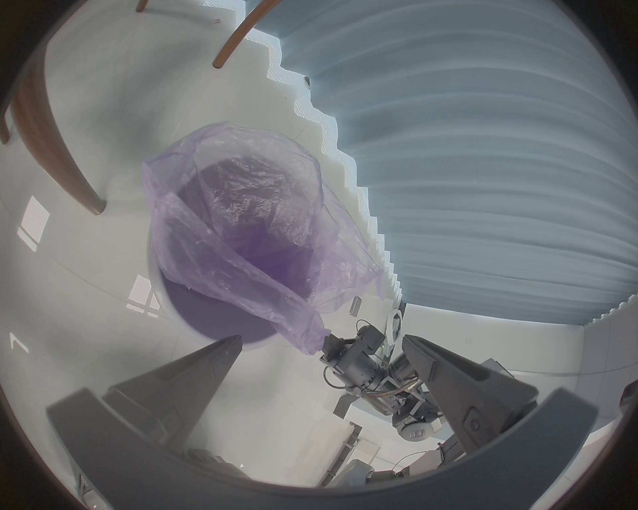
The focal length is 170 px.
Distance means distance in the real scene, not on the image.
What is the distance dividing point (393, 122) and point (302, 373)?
1.05 m

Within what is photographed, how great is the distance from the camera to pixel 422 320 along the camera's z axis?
1.94 m

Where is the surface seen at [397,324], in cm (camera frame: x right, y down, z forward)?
(97.3, 84.7, 191.0)

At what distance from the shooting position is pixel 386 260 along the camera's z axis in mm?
1347

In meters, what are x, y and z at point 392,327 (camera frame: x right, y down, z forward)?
(0.793, 0.770, 1.682)

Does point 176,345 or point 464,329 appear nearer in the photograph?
point 176,345

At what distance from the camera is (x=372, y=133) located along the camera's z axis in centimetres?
54.6

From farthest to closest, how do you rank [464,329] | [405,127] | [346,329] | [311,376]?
[464,329]
[346,329]
[311,376]
[405,127]

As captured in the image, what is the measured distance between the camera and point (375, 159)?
0.71 m

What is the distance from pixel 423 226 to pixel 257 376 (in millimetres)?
1048

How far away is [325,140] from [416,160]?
0.39 meters

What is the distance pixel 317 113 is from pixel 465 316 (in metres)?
2.48

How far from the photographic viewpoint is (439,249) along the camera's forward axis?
0.97 m

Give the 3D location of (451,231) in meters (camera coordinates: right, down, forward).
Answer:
(0.727, -0.133, 0.792)

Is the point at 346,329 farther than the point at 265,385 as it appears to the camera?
Yes

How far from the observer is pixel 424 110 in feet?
1.35

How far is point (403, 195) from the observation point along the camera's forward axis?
0.79 metres

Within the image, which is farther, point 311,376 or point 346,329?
point 346,329

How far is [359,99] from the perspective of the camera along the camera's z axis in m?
0.46

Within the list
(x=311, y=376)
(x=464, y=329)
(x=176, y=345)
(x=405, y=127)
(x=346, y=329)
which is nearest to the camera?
(x=176, y=345)

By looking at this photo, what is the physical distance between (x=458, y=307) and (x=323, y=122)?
7.257ft

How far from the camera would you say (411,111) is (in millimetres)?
438

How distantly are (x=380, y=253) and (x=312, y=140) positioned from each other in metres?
0.93
